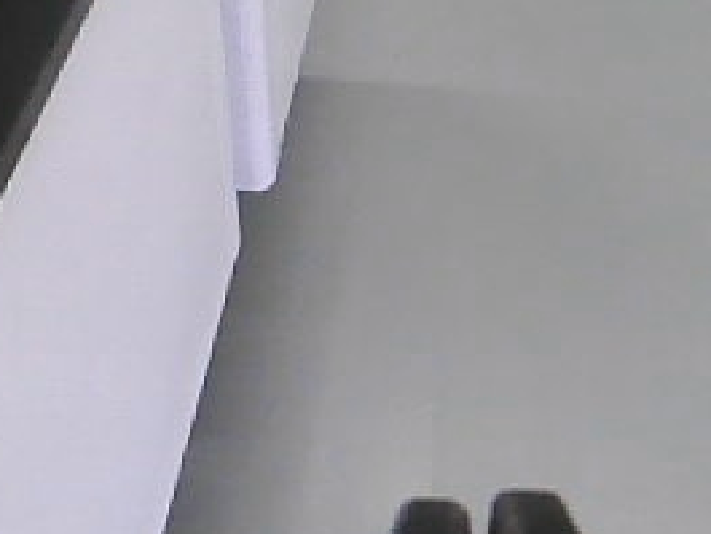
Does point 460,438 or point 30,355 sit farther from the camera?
point 460,438
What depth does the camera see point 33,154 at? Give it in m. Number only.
0.58
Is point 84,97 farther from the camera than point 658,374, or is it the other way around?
point 658,374
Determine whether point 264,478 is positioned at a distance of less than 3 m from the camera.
Yes
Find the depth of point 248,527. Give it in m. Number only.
1.29
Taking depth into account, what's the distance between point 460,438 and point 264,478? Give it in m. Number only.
0.20
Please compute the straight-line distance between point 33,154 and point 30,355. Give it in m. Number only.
0.09
